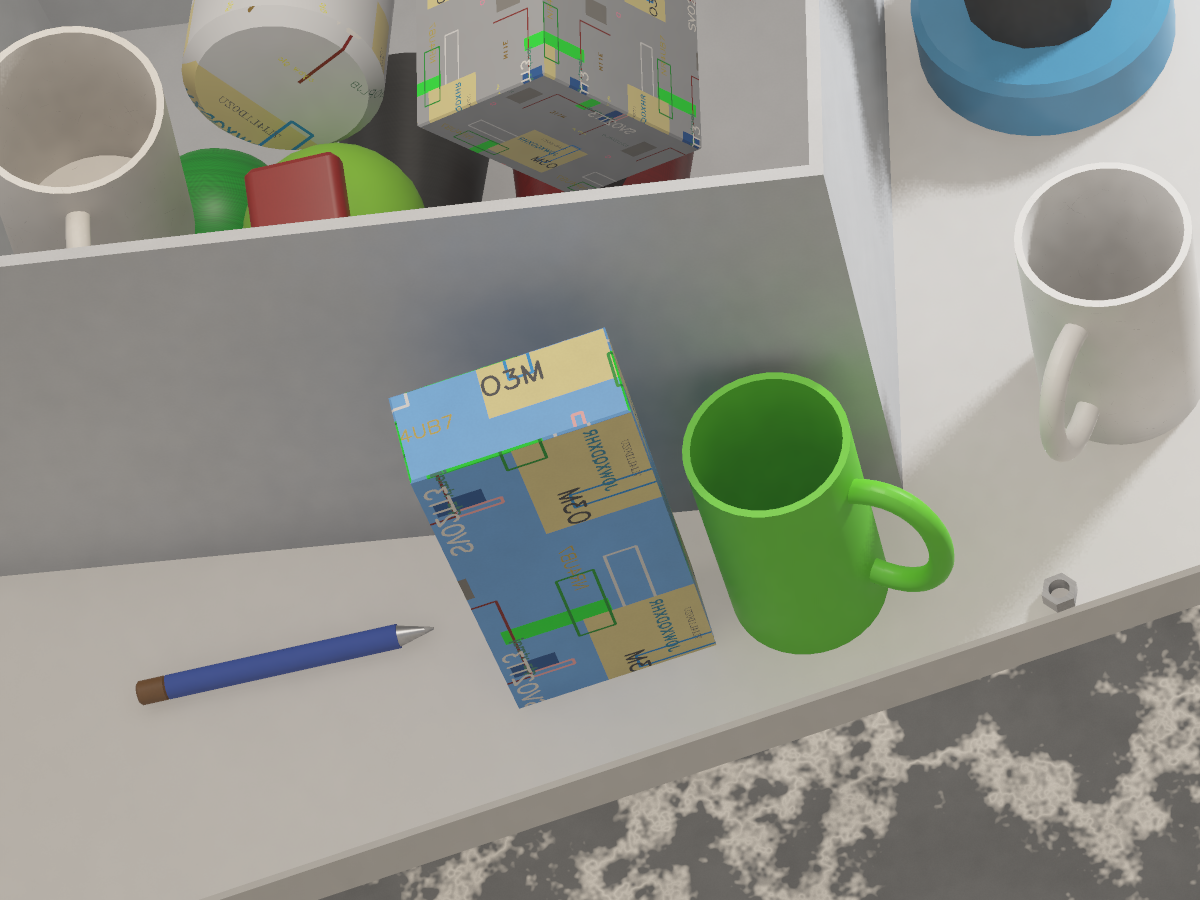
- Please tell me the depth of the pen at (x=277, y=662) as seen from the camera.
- 1.41 metres
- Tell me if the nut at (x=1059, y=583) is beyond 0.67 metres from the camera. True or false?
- true
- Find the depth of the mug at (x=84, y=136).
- 1.45 metres
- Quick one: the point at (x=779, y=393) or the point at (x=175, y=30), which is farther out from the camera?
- the point at (x=175, y=30)
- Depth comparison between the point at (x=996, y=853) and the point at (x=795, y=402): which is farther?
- the point at (x=996, y=853)
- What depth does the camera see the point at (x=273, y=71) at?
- 1.37 metres
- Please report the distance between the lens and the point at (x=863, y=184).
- 1.36 metres
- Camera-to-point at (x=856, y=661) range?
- 1.36 metres
